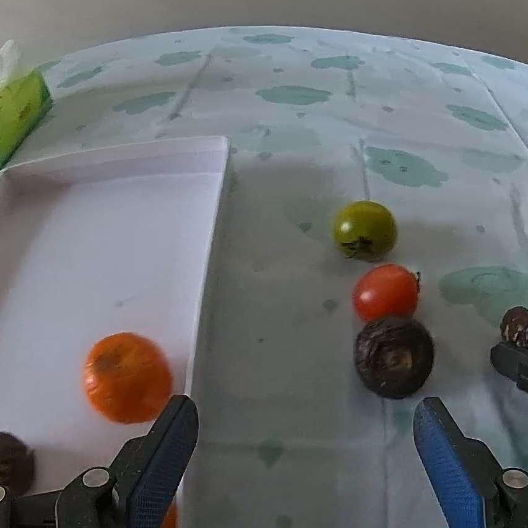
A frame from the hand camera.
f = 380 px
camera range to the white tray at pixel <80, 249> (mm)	223
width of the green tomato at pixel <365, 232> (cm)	3.6
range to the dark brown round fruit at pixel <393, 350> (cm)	16.7
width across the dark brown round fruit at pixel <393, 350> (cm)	3.8
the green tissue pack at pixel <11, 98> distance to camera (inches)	11.0
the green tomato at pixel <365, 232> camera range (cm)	20.1
